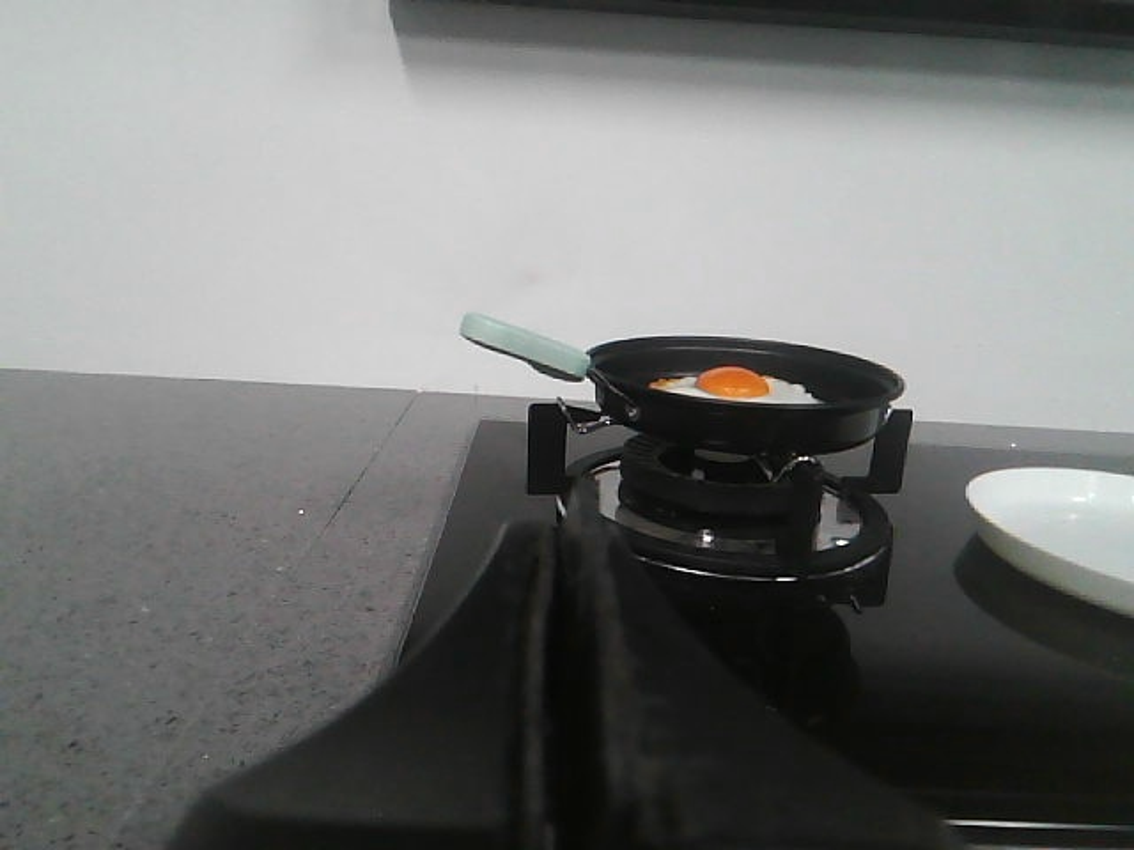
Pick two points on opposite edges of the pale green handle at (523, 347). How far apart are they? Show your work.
Physical size ≈ 6.1 cm
Edge pixels: (462, 325), (586, 370)
Apparent size = √((586 − 462)² + (370 − 325)²) = 132 px
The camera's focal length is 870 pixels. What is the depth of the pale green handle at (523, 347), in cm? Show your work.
Distance from the camera = focal length × physical size / apparent size = 870 × 6.1 / 132 = 40.2 cm
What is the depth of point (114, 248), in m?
0.709
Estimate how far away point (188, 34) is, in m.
0.670
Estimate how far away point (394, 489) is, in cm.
50.8
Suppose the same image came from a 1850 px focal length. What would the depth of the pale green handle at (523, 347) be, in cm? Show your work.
Distance from the camera = focal length × physical size / apparent size = 1850 × 6.1 / 132 = 85.5 cm
